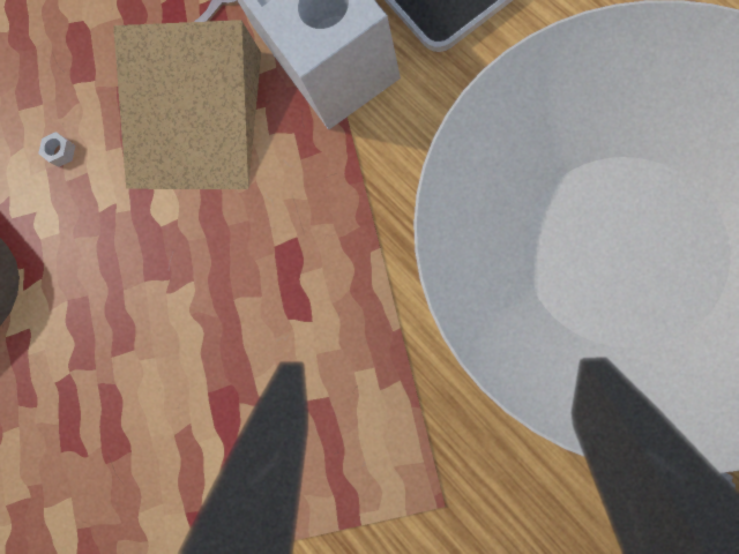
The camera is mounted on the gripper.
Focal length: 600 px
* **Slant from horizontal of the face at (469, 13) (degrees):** 1
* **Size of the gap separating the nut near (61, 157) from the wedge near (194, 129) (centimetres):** 3.6
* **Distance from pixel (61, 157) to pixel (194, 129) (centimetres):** 8.3
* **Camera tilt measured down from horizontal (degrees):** 76
